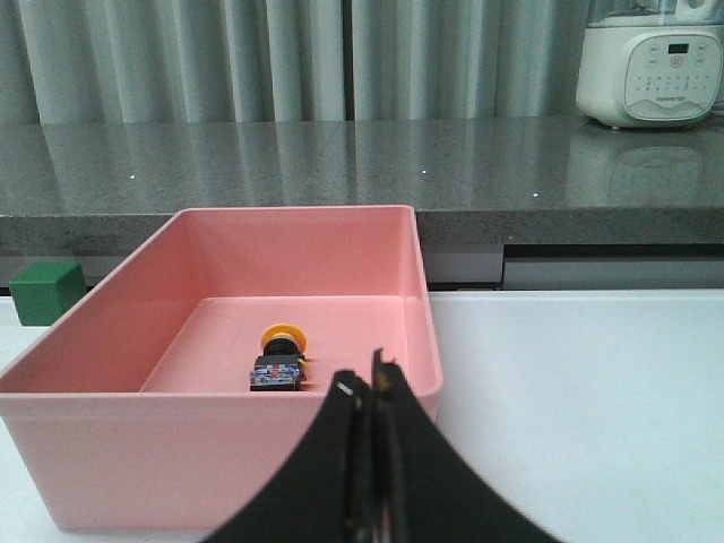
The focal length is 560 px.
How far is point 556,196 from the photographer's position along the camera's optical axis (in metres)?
0.611

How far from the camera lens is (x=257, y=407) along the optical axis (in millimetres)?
282

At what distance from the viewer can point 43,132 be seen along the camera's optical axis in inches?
42.33

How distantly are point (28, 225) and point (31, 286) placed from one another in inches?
3.37

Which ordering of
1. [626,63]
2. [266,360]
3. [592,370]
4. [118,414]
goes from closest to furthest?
1. [118,414]
2. [266,360]
3. [592,370]
4. [626,63]

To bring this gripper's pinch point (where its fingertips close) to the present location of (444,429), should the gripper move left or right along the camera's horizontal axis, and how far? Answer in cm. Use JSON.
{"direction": "right", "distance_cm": 5.9}

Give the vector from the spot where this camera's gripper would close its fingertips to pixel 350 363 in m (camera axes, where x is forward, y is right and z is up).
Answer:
(0.362, -0.010, -0.059)

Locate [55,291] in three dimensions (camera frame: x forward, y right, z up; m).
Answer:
(0.547, -0.295, -0.032)

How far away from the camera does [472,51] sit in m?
1.115

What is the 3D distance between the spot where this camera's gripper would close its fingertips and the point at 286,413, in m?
0.177

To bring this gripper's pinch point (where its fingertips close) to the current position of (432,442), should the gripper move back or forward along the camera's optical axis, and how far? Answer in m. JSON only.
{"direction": "back", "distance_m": 0.034}

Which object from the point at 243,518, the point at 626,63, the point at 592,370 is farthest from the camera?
the point at 626,63

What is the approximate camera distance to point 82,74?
1.189 meters

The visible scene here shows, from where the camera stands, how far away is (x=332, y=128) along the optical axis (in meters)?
1.059

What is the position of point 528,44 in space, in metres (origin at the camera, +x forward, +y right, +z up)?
(1.136, 0.345, 0.432)

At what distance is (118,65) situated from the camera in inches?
45.04

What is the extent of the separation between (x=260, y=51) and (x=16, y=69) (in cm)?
53.6

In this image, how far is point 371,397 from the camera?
0.321ft

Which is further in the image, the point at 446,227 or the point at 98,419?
the point at 446,227

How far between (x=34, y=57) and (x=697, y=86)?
123.1cm

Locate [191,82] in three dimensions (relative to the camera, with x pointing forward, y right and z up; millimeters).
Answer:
(1151, -343, 362)

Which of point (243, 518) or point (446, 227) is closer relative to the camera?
point (243, 518)

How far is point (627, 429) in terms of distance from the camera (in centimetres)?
39.7

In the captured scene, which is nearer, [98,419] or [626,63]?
[98,419]

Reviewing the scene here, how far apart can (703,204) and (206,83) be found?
3.110 ft

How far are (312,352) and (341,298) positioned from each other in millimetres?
109

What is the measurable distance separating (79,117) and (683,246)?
45.99 inches
